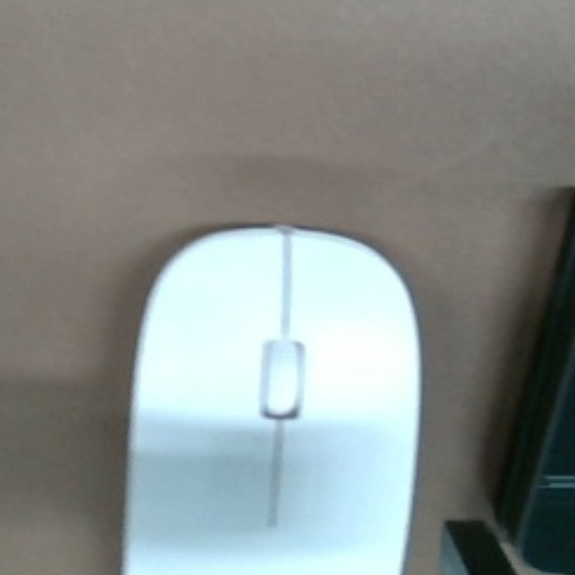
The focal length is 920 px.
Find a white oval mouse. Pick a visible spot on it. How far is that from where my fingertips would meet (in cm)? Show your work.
Where the fingertips would meet: at (171, 574), depth ≈ 16.4 cm
White oval mouse: at (276, 382), depth ≈ 17.4 cm
Forward = object depth − fingertip depth = 17.4 − 16.4 = 1.0 cm
Right of the fingertips ≈ 1.9 cm
Down from the fingertips ≈ -3.3 cm
Total distance = √(forward² + right² + down²) = √(1.0² + 1.9² + (-3.3)²) = 3.9 cm
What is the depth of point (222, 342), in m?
0.173
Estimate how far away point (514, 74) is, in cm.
18.2
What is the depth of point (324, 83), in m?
0.180
